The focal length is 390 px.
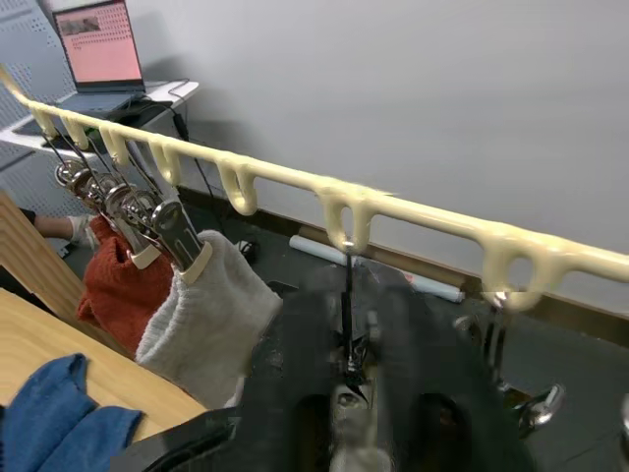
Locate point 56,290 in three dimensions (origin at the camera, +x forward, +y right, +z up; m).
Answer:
(0.451, -0.312, -0.067)

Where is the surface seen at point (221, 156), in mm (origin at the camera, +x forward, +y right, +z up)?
(115, -28, 23)

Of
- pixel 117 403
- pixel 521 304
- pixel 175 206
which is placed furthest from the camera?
pixel 117 403

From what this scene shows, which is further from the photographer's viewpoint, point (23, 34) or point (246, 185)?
point (23, 34)

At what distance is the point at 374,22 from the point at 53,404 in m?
0.833

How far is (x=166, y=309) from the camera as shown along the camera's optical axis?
198 millimetres

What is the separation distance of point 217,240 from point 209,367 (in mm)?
75

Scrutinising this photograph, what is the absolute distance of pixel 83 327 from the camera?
479mm

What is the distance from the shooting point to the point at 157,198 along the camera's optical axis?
7.38 inches

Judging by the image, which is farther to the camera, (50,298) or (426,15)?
(426,15)

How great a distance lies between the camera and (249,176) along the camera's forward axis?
4.45 inches

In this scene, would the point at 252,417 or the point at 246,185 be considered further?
the point at 246,185

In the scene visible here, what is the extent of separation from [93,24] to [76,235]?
624 millimetres

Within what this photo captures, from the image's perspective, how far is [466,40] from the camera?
0.719m

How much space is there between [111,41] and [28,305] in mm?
936

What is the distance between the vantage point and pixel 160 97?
41.46 inches

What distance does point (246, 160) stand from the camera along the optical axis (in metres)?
0.112

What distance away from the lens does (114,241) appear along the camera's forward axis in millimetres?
207

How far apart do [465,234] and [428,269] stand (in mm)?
1137

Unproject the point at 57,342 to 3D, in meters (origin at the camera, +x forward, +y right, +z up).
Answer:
(0.419, -0.289, -0.120)

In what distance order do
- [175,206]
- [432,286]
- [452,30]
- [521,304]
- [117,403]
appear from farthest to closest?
[432,286] → [452,30] → [117,403] → [175,206] → [521,304]

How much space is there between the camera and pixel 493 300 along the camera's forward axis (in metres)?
0.090

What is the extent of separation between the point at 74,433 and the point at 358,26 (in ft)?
2.782
